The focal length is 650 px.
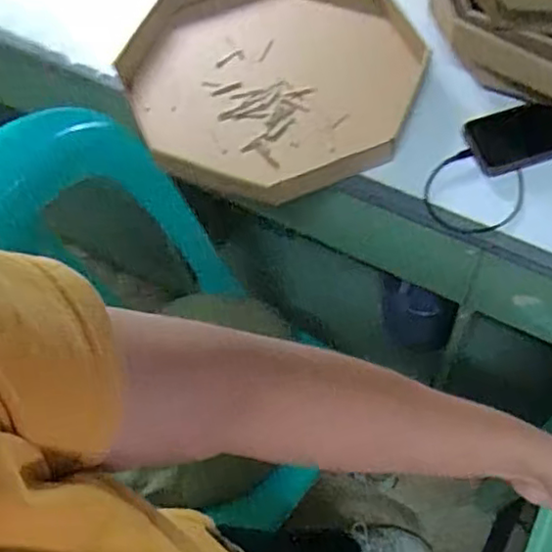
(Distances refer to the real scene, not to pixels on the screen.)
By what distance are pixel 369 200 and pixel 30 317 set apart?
0.581 m

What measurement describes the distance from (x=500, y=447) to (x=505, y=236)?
1.170ft

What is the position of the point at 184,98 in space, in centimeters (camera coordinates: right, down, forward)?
(-10.6, -21.2, 84.2)

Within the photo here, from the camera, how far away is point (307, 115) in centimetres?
81.5

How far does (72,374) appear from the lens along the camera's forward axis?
24.6 centimetres

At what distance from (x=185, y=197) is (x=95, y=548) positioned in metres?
0.782

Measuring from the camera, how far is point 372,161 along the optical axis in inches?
29.34

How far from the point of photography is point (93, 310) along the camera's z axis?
0.892 ft

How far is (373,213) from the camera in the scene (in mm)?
801

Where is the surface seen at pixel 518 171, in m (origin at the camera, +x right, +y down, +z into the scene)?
(0.287, -0.121, 0.750)

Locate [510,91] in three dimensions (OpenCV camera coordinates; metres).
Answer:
(0.282, -0.217, 0.774)

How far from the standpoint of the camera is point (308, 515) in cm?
103.0

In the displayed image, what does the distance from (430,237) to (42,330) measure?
608 millimetres

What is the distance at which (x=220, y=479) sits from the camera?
0.866m

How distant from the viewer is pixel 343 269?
3.737 feet

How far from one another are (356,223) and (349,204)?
0.144ft

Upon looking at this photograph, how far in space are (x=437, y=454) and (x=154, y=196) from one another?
26.09 inches

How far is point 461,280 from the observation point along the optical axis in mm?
832

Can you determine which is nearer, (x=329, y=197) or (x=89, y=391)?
(x=89, y=391)
